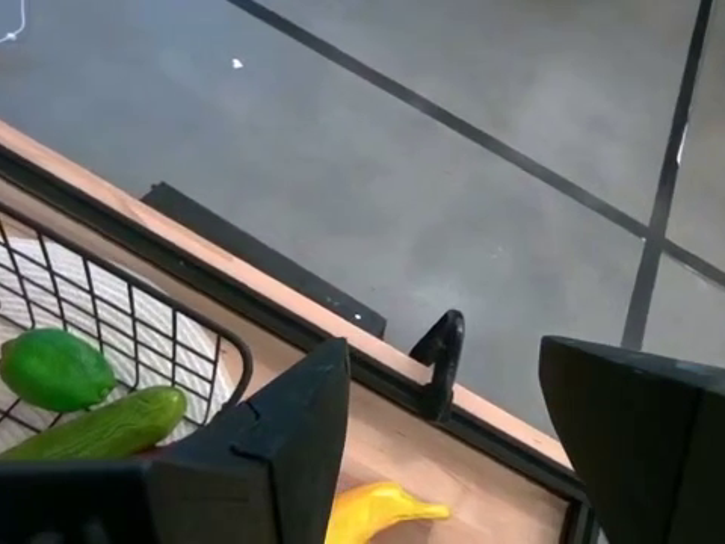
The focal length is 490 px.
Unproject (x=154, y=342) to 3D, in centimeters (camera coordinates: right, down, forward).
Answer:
(-16.1, 5.5, 39.6)

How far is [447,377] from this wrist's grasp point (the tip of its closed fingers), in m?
0.294

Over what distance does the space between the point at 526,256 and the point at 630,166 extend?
77.0 cm

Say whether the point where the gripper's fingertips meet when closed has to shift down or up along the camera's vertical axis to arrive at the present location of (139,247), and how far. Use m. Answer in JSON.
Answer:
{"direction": "up", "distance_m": 0.040}

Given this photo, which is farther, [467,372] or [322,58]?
[322,58]

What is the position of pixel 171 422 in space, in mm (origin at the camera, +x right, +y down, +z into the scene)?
(-127, 101, 338)

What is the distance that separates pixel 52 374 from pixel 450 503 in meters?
0.298

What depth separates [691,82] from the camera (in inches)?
94.50

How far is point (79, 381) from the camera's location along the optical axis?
12.95 inches

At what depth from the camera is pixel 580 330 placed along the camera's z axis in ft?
5.082

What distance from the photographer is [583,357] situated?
0.274ft

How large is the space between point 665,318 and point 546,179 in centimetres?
66.7

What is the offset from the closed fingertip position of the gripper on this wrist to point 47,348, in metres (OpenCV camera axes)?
(-0.222, 0.030, 0.223)

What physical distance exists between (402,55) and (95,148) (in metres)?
1.200

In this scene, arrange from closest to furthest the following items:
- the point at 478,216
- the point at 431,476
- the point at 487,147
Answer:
the point at 431,476, the point at 478,216, the point at 487,147

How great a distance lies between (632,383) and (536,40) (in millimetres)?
2598

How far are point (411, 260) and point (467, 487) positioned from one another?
1179 mm

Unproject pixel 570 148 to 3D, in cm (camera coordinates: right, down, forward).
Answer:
(86.3, -51.1, 196.6)

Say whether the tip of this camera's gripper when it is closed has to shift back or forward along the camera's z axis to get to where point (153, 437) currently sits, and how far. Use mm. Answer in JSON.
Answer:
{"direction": "forward", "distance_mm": 226}

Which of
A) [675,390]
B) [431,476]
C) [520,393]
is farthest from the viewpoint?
[520,393]

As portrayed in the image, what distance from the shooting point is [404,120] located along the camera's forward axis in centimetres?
183.8

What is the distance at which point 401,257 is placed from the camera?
5.078 ft

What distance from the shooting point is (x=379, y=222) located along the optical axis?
5.234 ft

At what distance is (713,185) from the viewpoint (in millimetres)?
2051

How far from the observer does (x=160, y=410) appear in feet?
1.095

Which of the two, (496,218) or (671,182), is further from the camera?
(671,182)
